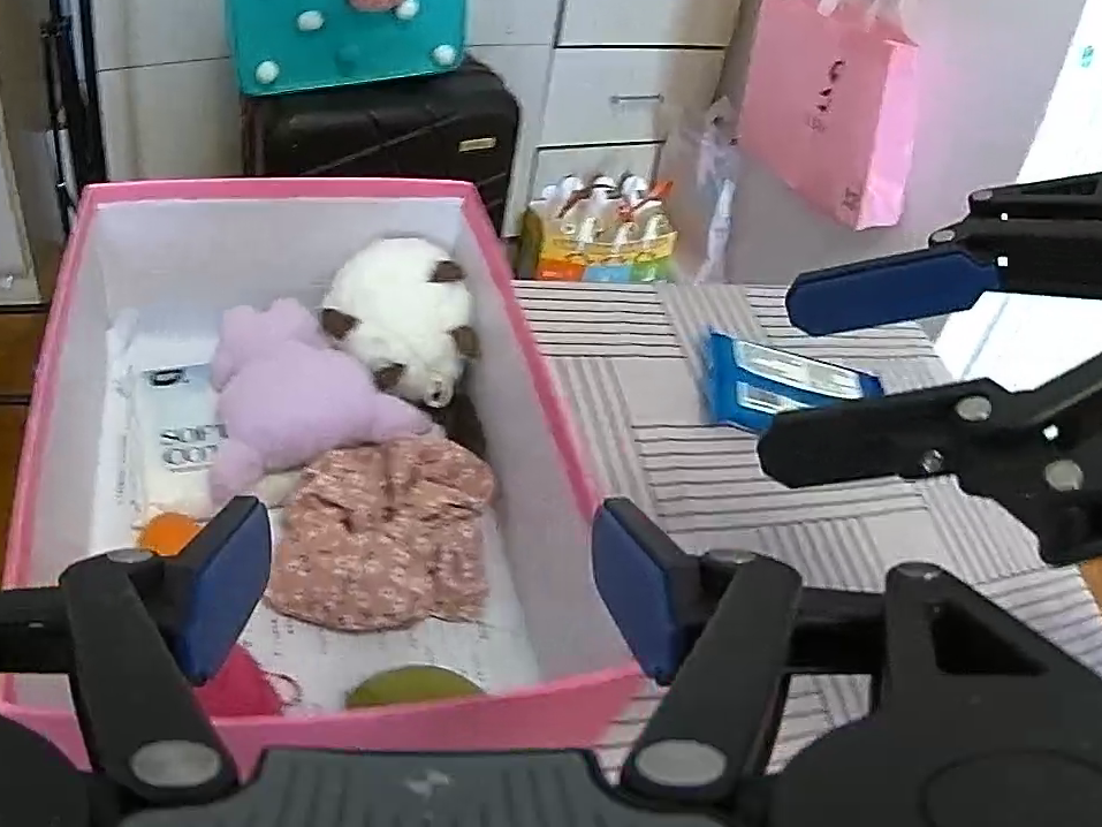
If you had to point to where the floral cloth seen at column 379, row 539 is, would you point left or right of centre?
Left.

If only the right half of the picture were blacked out, would the blue packet seen at column 776, row 384 be mostly blacked out too?
Yes.

